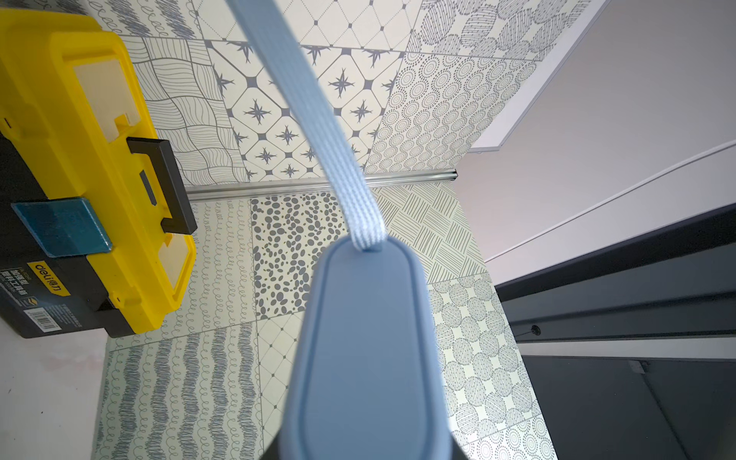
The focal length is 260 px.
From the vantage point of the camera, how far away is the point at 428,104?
2.016 feet

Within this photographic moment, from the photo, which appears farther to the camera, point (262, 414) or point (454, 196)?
point (454, 196)

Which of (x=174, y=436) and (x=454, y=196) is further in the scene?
(x=454, y=196)

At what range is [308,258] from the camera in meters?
0.715

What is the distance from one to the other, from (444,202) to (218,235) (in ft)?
2.289

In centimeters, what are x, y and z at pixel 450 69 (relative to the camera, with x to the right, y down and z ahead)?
(18.4, -30.3, 54.2)

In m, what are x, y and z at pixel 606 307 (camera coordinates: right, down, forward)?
(1.814, 0.583, 1.915)

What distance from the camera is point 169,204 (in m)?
0.353

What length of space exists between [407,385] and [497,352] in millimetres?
792

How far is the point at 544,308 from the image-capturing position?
2.418 meters

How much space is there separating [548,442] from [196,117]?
107.3 centimetres

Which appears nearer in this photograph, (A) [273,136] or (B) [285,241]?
(A) [273,136]

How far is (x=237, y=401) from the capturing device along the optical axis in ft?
1.842

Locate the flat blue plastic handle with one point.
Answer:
(365, 350)

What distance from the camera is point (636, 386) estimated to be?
70.68 inches

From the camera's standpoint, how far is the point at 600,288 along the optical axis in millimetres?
1914

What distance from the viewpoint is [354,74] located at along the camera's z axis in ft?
1.655

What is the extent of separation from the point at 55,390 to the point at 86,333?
0.283 feet
